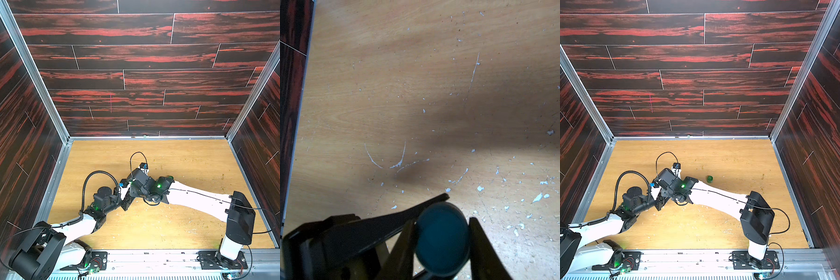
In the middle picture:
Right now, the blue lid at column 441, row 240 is 12 mm from the gripper tips.
